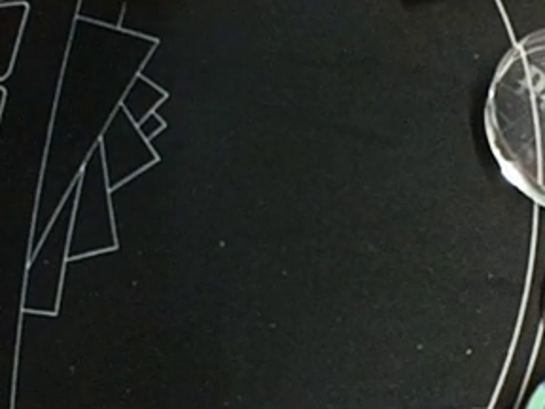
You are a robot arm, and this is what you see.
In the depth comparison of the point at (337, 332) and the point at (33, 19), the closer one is the point at (337, 332).
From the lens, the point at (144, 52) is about 199 mm away.
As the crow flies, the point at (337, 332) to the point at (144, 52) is 107 mm.
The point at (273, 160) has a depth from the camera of 182 mm.
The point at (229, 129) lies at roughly 186 mm from the camera.
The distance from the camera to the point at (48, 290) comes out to 176 mm.
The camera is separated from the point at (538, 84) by 176 mm.
